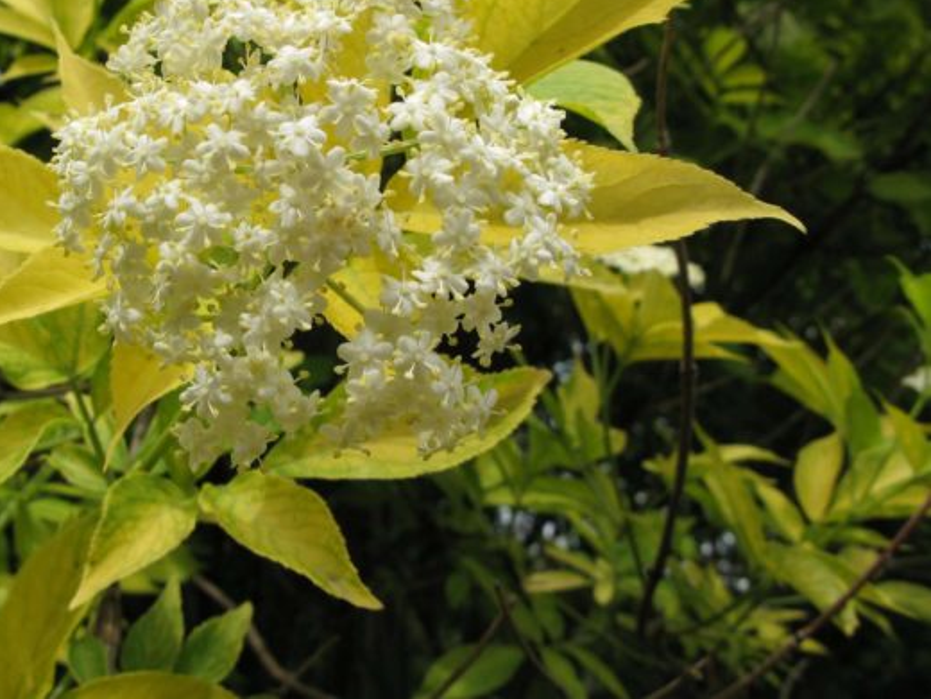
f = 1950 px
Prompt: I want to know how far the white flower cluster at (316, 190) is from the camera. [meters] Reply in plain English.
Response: Along the camera's viewing axis, the white flower cluster at (316, 190) is 0.329 meters out.

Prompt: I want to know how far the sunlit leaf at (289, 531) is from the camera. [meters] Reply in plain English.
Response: Along the camera's viewing axis, the sunlit leaf at (289, 531) is 0.360 meters out.

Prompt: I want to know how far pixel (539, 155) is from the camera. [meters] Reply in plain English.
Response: Along the camera's viewing axis, pixel (539, 155) is 0.348 meters out.

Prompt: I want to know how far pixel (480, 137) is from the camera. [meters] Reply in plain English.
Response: Along the camera's viewing axis, pixel (480, 137) is 0.342 meters out.

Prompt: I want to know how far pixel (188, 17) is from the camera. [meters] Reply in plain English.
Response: Along the camera's viewing axis, pixel (188, 17) is 0.359 meters out.

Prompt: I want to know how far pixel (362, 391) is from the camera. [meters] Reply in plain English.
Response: Along the camera's viewing axis, pixel (362, 391) is 0.340 meters out.

